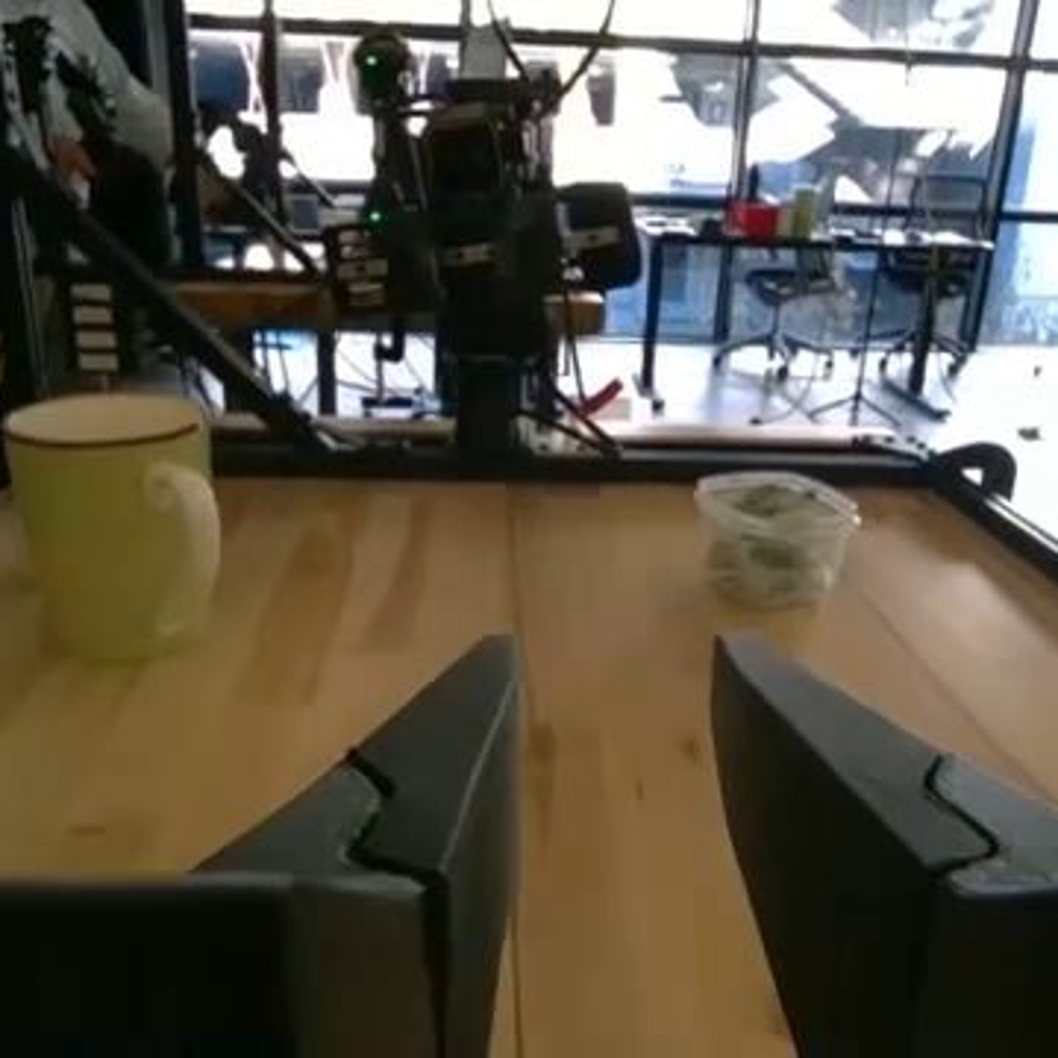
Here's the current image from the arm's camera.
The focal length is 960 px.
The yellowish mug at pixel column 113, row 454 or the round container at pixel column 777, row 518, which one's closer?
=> The yellowish mug.
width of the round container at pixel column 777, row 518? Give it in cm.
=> 7.9 cm.
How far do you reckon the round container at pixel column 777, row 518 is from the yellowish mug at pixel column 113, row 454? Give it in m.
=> 0.353 m.
